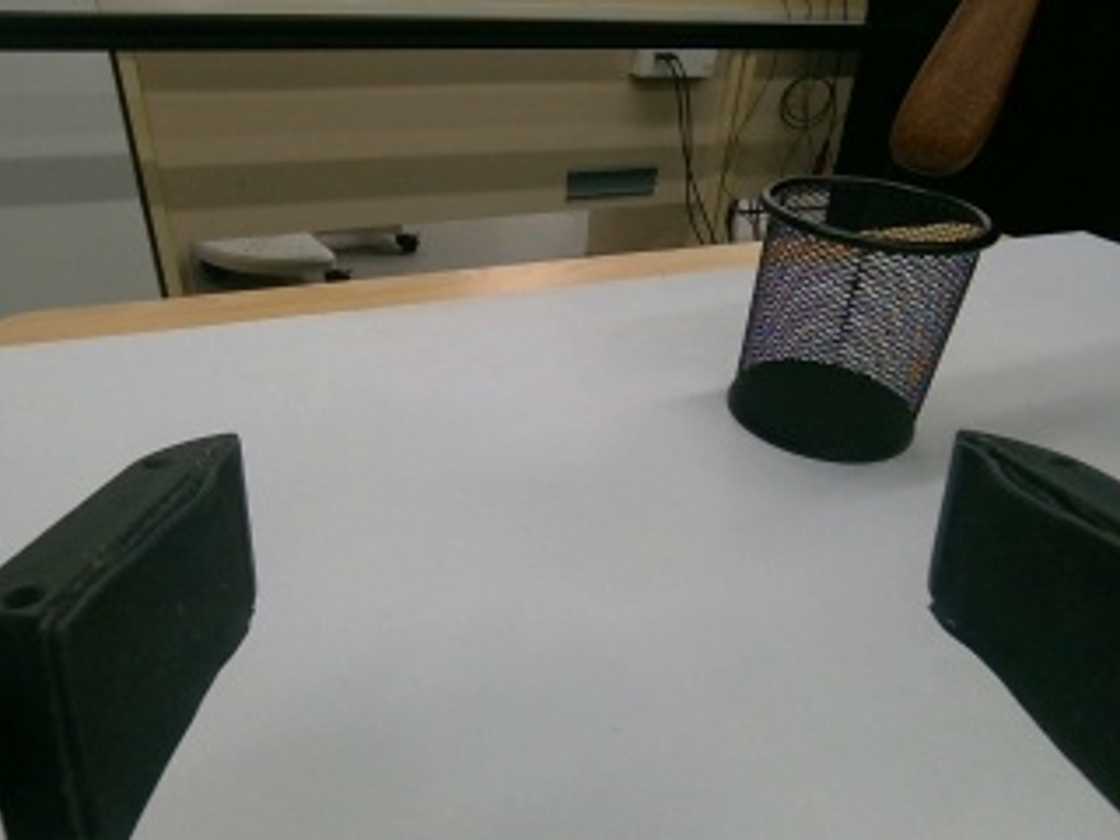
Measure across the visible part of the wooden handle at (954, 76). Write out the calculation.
Real size ≈ 2.9 cm
Opposite edges: (924, 63), (1004, 99)
Size in the image = √((1004 - 924)² + (99 - 63)²) = 88 px
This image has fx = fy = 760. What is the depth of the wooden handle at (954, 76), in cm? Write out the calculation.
Distance = focal length × real size / size in the image = 760 × 2.9 / 88 = 25.0 cm
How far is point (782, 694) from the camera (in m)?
0.219
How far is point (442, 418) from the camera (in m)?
0.341
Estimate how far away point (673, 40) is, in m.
1.166
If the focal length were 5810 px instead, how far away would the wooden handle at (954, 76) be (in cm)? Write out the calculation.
Distance = focal length × real size / size in the image = 5810 × 2.9 / 88 = 191.5 cm
